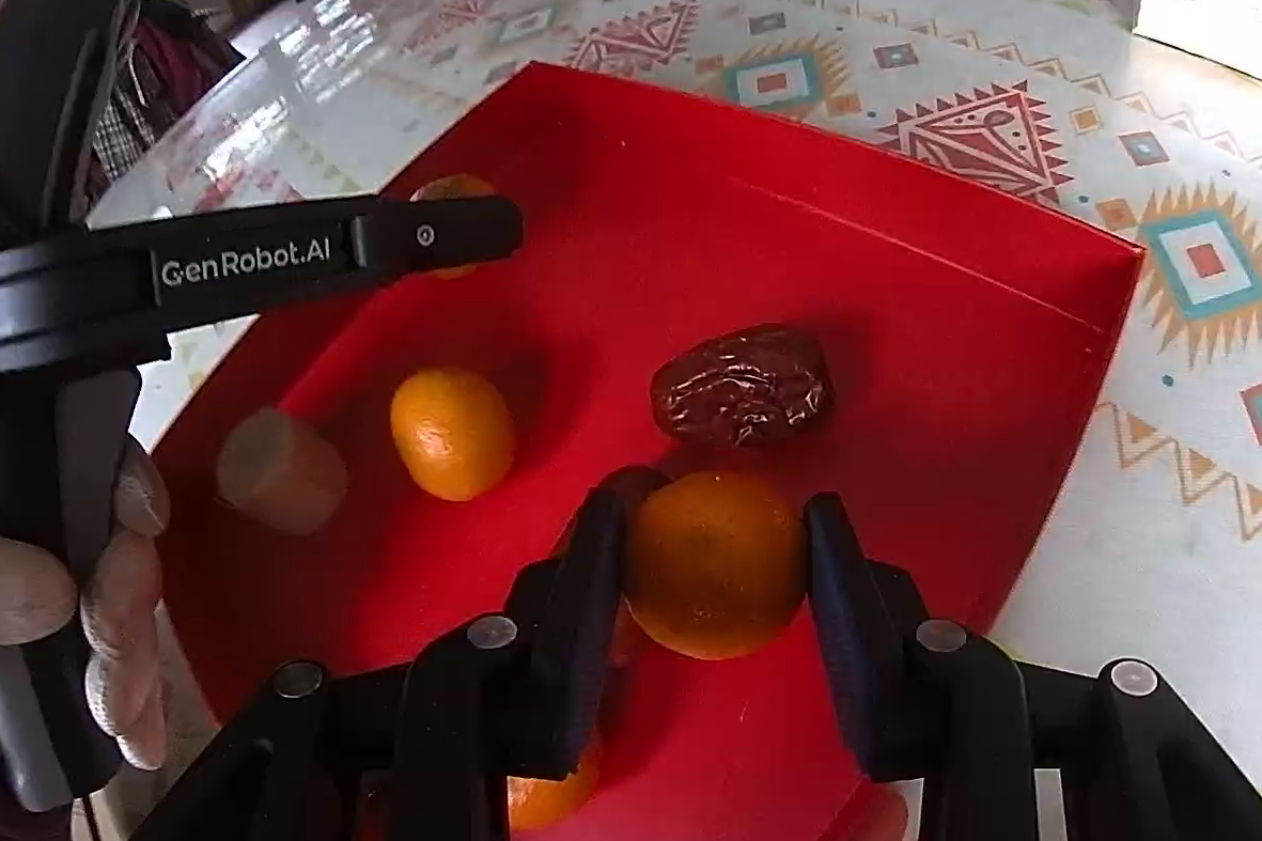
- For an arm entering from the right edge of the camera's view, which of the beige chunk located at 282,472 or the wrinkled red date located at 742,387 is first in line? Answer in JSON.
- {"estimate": "the wrinkled red date"}
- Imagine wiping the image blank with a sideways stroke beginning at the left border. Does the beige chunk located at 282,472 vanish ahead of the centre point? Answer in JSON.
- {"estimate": "yes"}
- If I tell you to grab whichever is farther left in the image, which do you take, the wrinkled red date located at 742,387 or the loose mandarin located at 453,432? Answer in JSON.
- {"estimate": "the loose mandarin"}
